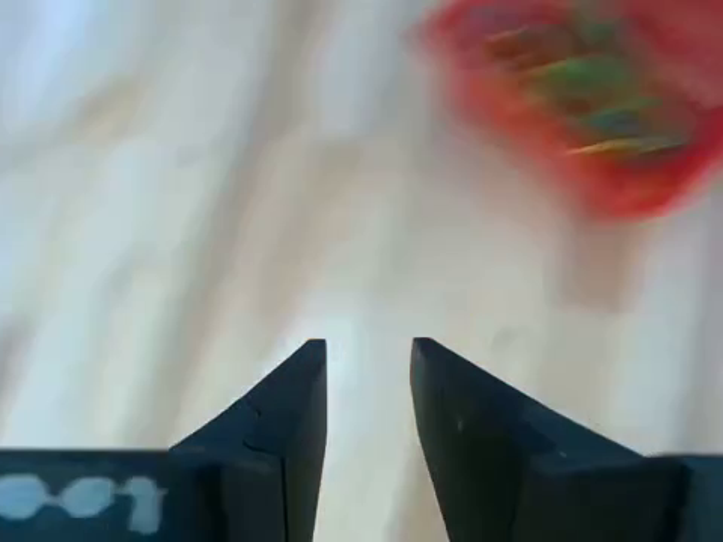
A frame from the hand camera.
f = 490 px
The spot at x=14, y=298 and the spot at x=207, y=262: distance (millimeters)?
Approx. 141 millimeters.

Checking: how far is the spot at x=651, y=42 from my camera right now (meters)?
Approx. 0.277 meters.

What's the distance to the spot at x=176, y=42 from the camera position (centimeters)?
Approx. 35.1 centimeters.

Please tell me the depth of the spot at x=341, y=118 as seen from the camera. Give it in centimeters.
Approx. 31.7 centimeters.

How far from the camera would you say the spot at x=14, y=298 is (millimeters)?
Approx. 314 millimeters.

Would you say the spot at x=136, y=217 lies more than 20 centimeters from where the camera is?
Yes.

